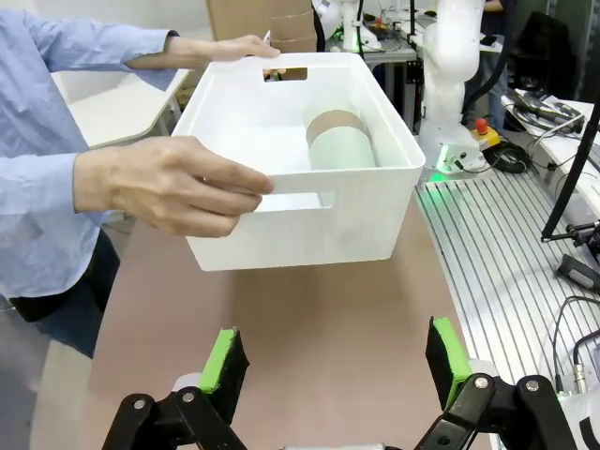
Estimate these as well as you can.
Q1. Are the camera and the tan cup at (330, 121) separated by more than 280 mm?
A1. Yes.

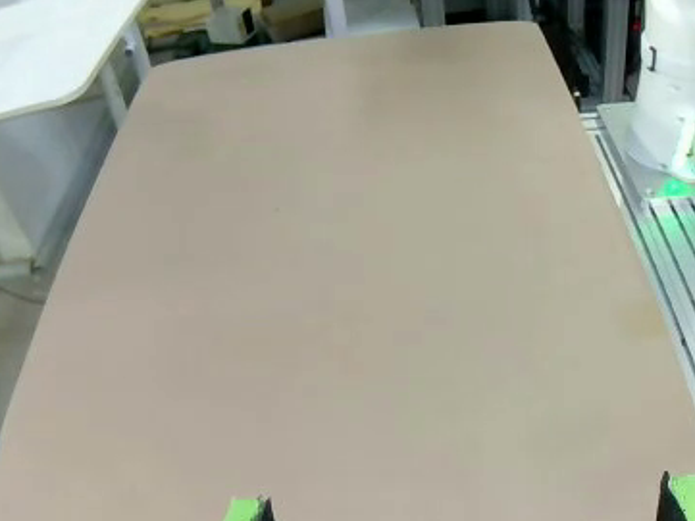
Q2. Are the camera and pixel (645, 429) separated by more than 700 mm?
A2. No.

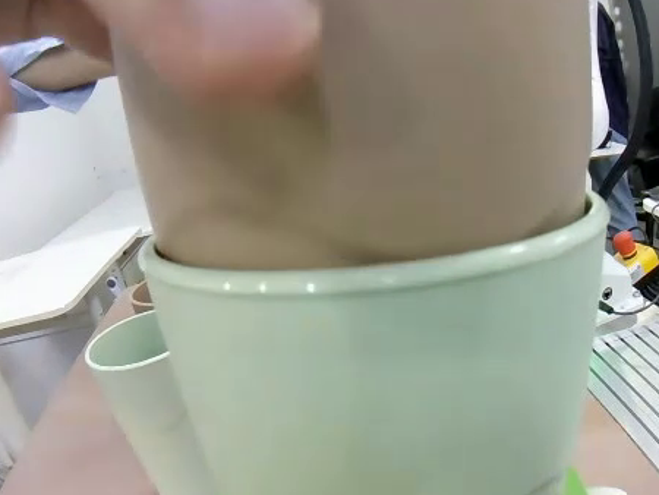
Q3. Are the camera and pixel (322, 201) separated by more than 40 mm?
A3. Yes.

